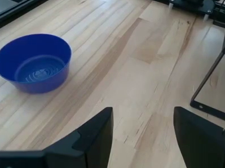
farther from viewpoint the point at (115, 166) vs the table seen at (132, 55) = table seen at (132, 55)
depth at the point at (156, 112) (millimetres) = 306
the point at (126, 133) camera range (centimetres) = 28.1
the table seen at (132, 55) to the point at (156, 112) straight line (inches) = 5.7
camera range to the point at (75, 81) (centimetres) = 34.3
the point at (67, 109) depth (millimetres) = 305
